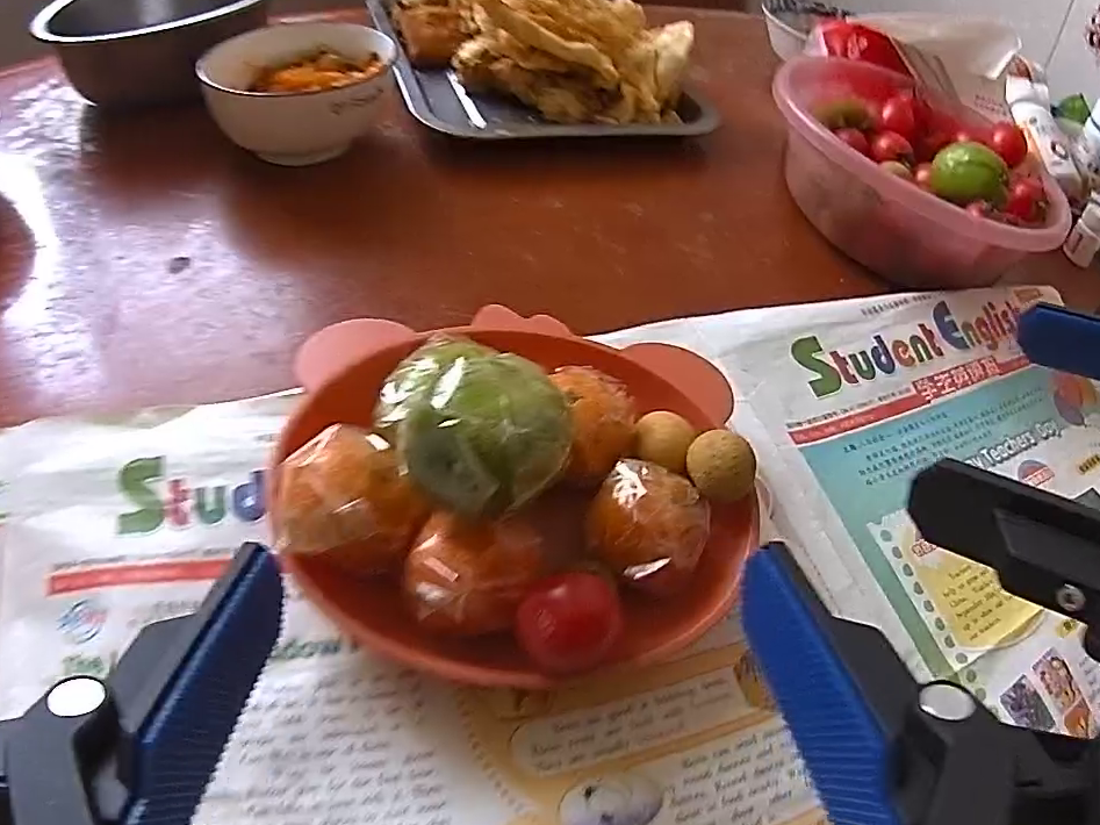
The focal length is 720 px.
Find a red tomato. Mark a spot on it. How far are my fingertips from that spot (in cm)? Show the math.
Where the fingertips would meet: pixel (507, 565), depth: about 13.1 cm
Red tomato: pixel (569, 622), depth: about 17.5 cm
Ahead = object depth - fingertip depth = 17.5 - 13.1 = 4.4 cm
Right of the fingertips: about 1.6 cm
Down from the fingertips: about 2.7 cm
Distance = sqrt(ahead^2 + right^2 + down^2) = sqrt(4.4^2 + 1.6^2 + 2.7^2) = 5.4 cm
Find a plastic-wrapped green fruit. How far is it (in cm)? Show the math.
Location: (486, 438)
Edges: (427, 496), (546, 377)
Size in the image = sqrt((546 - 427)^2 + (496 - 377)^2) = 168 px
Actual size: about 4.5 cm
Depth = focal length * actual size / size in the image = 720 * 4.5 / 168 = 19.3 cm
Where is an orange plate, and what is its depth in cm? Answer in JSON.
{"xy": [344, 365], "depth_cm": 24.7}
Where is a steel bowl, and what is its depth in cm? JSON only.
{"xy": [131, 35], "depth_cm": 35.1}
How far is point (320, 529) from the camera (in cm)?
18.8
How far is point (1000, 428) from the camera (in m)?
0.298
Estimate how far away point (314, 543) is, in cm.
18.9
